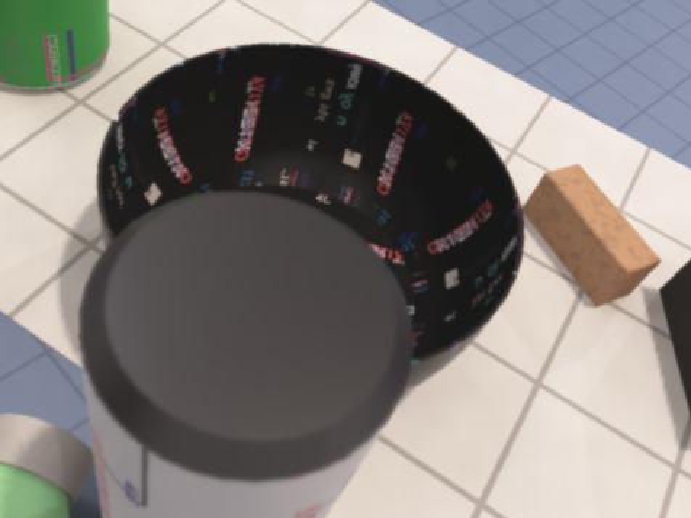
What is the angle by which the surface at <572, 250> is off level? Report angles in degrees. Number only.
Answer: 90
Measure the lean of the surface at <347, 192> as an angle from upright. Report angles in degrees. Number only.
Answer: 39
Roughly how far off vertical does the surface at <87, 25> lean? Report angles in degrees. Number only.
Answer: 0
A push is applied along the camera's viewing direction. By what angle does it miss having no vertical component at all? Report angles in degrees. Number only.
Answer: 51
